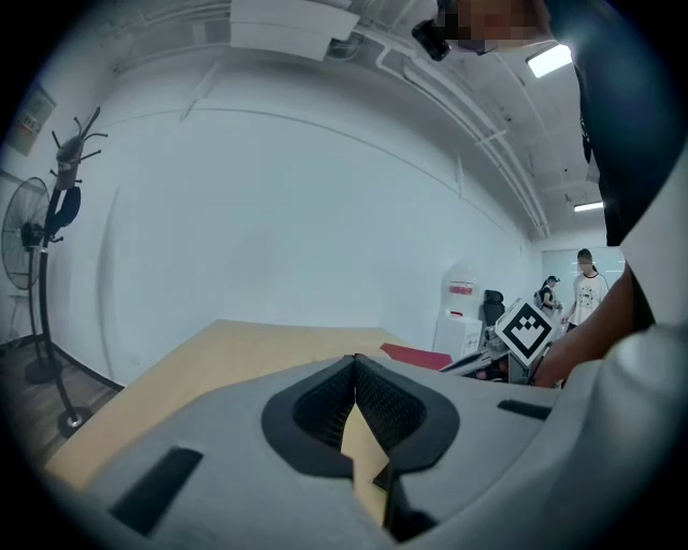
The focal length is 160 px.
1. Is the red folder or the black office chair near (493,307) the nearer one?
The red folder
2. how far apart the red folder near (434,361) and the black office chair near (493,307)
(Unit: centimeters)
176.8 cm
